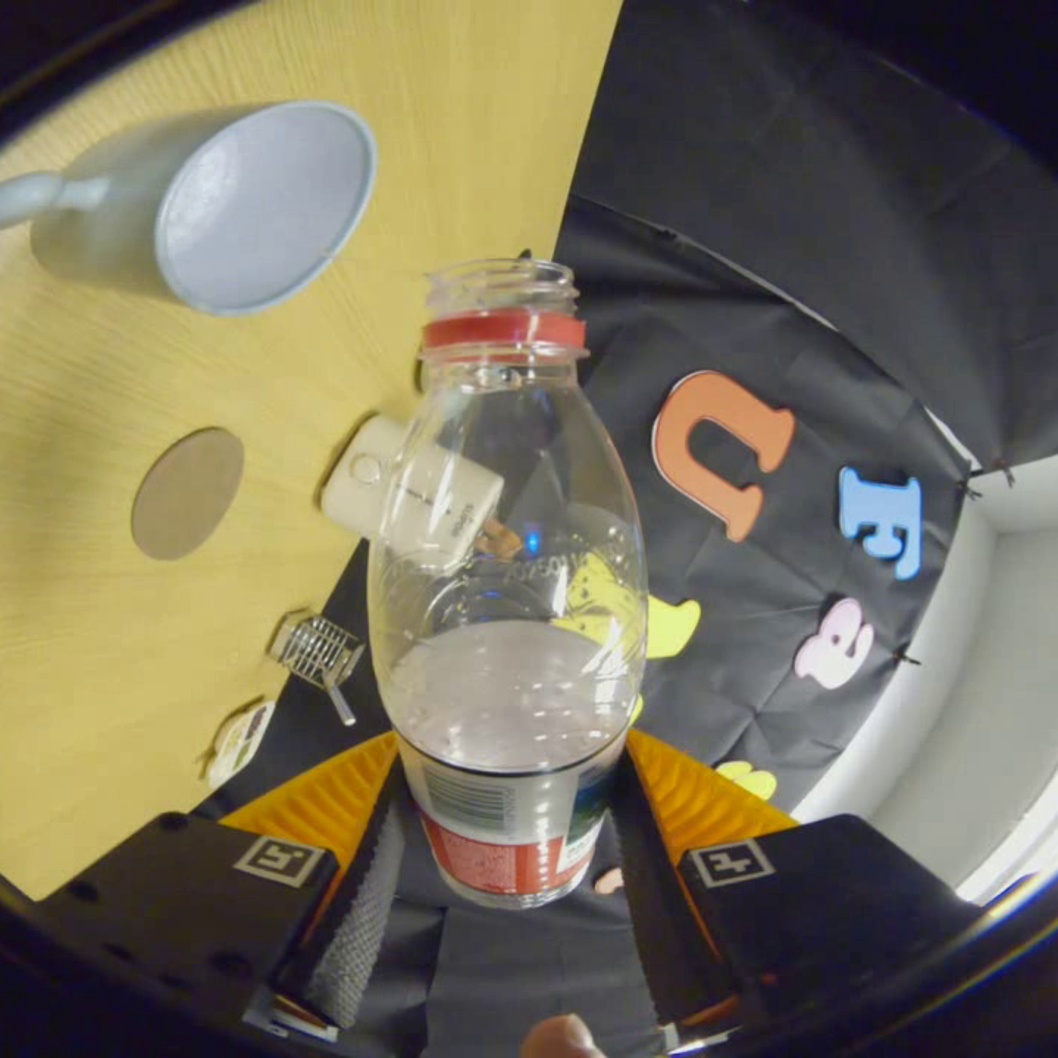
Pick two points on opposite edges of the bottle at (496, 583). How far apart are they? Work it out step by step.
True span ≈ 5.8 cm
Opposite edges: (369, 583), (645, 583)
Apparent span = 645 - 369 = 276 px
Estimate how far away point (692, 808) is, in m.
0.089
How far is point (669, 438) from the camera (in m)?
0.883
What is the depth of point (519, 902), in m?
0.117
